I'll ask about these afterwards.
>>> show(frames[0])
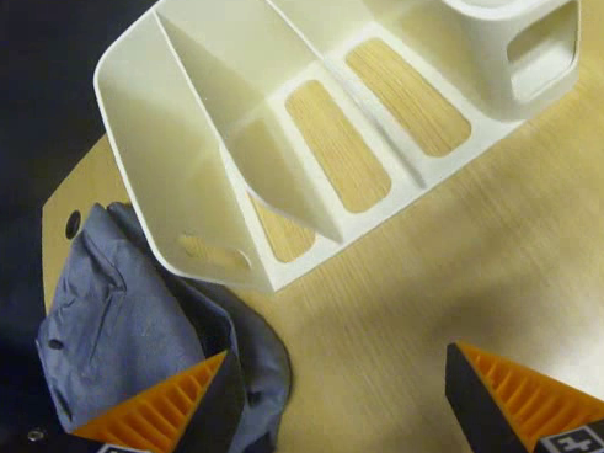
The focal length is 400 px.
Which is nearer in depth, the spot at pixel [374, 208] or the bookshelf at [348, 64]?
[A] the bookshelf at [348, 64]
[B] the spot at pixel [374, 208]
[B] the spot at pixel [374, 208]
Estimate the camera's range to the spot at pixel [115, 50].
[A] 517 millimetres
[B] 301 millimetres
[B] 301 millimetres
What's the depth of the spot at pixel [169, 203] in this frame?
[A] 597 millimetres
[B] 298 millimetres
[B] 298 millimetres
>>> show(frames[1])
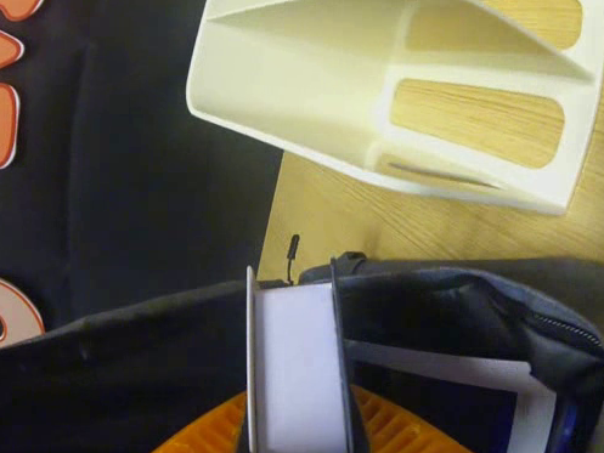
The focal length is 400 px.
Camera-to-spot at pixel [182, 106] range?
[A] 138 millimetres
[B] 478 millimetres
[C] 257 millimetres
[B] 478 millimetres
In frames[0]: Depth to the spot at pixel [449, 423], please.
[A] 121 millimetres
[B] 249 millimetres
[B] 249 millimetres
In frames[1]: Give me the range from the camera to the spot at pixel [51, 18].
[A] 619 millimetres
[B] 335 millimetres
[B] 335 millimetres
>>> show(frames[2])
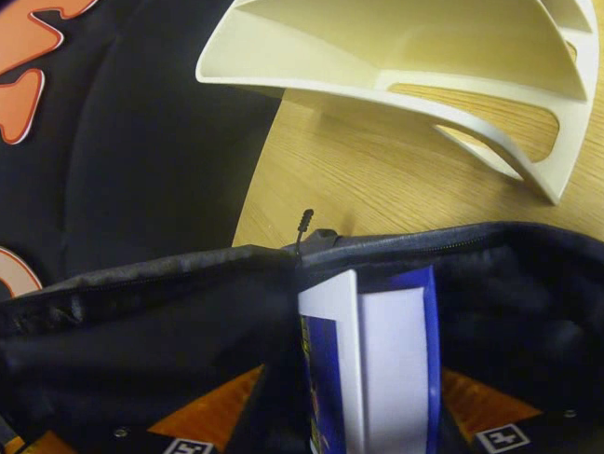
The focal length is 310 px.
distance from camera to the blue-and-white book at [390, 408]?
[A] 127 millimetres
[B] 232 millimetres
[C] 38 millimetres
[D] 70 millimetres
[D] 70 millimetres
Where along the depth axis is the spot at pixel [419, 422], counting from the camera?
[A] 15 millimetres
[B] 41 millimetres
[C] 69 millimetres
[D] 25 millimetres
[C] 69 millimetres
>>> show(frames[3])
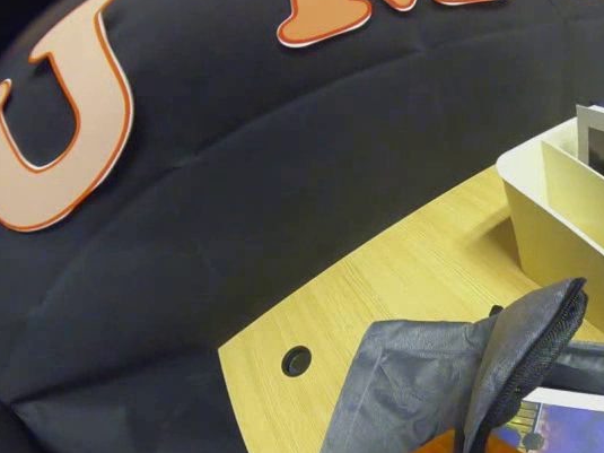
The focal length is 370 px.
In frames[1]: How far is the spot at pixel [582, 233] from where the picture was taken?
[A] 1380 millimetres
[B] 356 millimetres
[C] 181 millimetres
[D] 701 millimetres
[C] 181 millimetres
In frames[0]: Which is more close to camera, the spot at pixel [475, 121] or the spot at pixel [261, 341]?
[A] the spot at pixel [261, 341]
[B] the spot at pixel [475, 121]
[B] the spot at pixel [475, 121]
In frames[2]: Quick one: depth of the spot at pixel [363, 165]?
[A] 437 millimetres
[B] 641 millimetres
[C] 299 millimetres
[C] 299 millimetres
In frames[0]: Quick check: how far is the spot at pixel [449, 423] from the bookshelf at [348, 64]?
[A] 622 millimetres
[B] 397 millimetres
[B] 397 millimetres
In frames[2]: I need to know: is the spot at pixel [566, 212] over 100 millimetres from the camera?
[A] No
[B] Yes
[B] Yes
